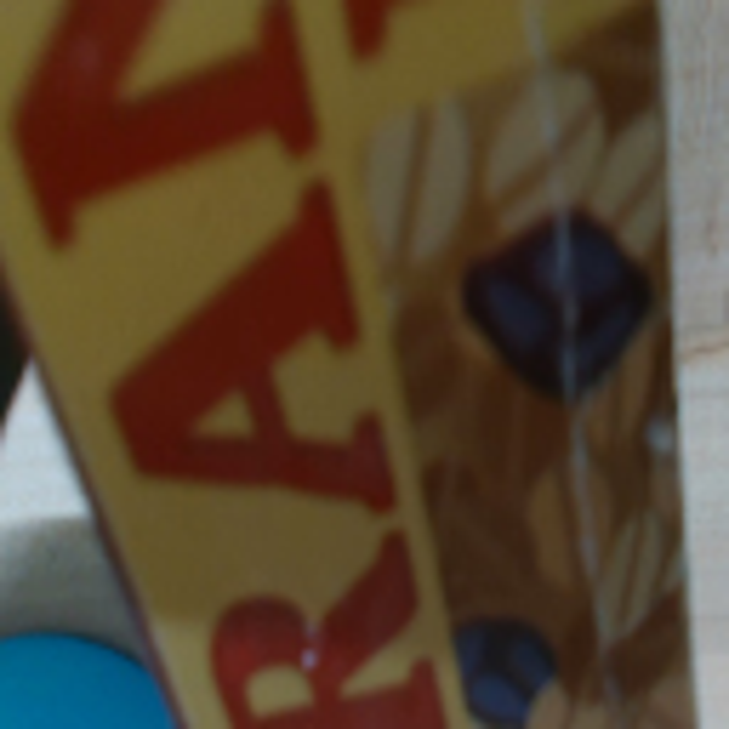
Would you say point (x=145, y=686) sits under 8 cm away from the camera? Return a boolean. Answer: False
